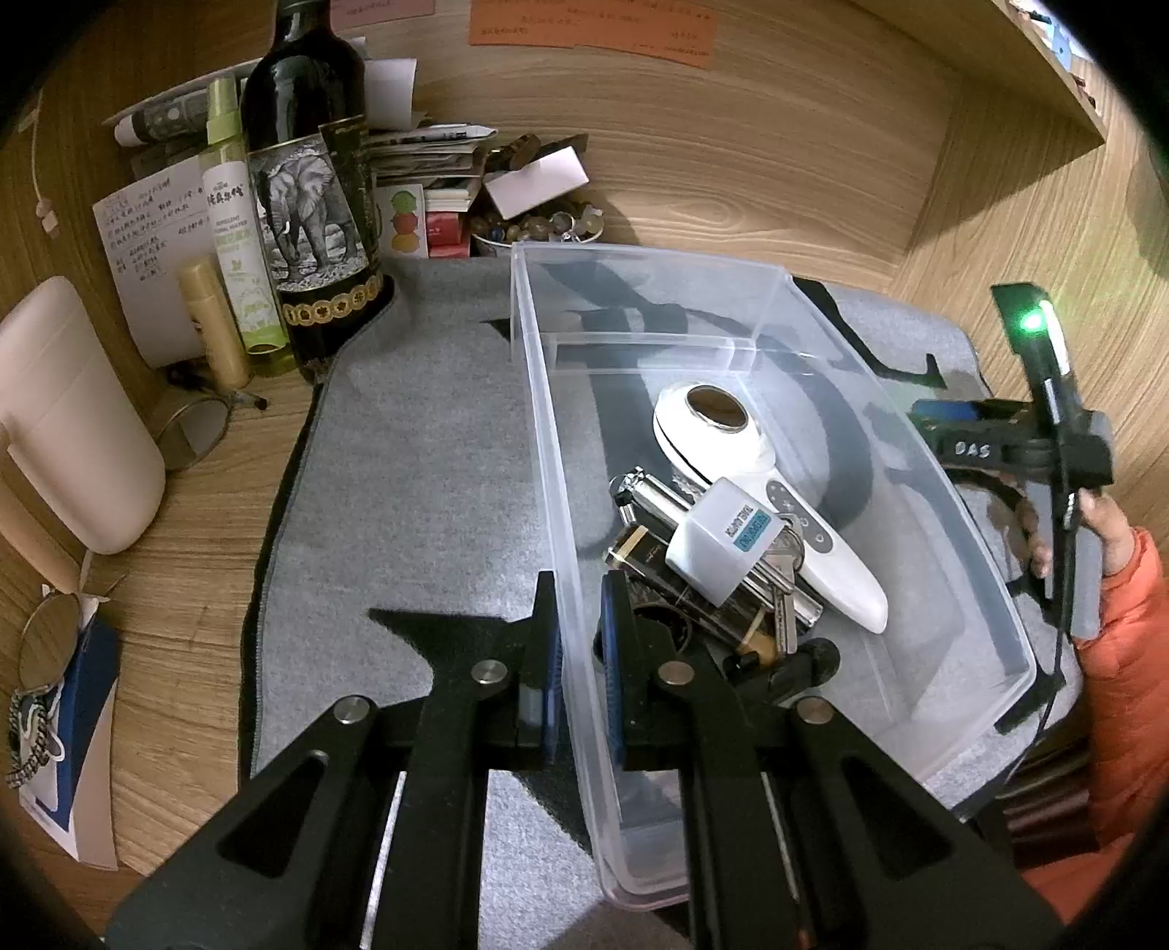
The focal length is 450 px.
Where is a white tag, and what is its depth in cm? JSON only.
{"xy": [720, 541], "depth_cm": 13.6}
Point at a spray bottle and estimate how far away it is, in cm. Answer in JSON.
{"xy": [238, 242], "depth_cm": 18.3}
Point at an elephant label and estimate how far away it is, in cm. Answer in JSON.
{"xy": [315, 220], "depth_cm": 17.0}
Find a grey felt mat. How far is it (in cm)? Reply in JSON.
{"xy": [424, 468], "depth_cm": 20.7}
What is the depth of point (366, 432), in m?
0.218
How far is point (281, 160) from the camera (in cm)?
13.7
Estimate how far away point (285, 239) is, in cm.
16.9
